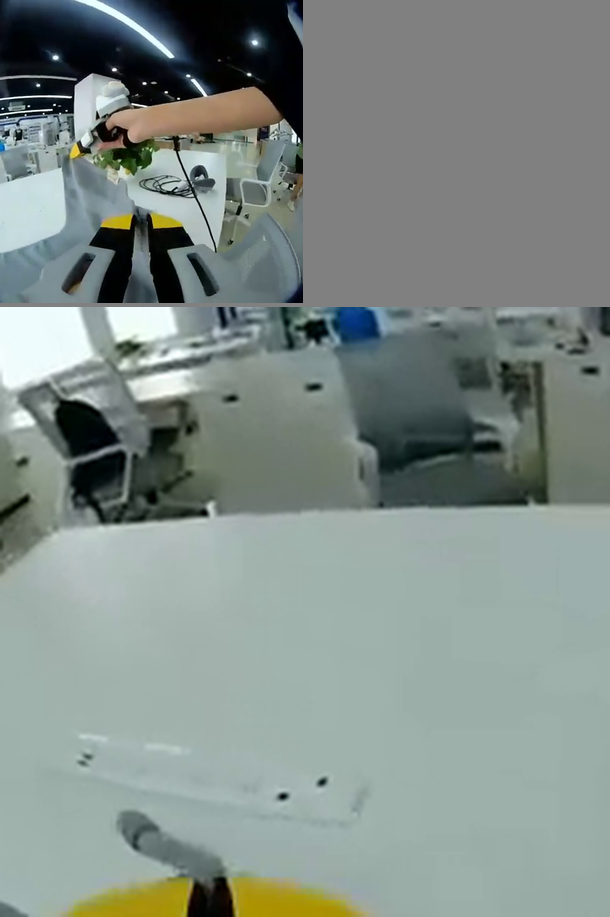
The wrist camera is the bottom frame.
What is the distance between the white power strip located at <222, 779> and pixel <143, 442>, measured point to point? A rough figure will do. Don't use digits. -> two hundred forty-three centimetres
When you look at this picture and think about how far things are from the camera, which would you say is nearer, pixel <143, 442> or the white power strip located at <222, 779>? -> the white power strip located at <222, 779>
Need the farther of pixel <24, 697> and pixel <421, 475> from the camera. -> pixel <421, 475>
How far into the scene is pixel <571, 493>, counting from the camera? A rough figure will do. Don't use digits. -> two hundred forty centimetres
